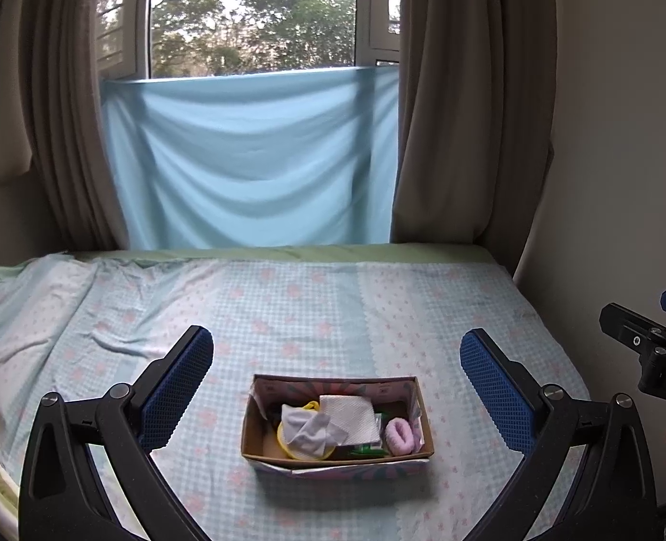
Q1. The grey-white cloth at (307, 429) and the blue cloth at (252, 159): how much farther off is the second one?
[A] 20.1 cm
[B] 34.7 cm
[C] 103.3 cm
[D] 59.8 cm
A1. D

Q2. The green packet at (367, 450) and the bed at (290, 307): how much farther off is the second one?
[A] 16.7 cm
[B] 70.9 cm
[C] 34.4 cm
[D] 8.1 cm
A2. C

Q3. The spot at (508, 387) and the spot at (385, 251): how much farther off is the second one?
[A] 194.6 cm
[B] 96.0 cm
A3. B

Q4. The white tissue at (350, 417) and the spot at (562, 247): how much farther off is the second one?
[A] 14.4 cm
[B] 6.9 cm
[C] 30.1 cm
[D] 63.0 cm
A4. C

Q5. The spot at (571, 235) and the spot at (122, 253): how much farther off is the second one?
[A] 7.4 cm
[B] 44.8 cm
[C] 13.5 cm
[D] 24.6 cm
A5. D

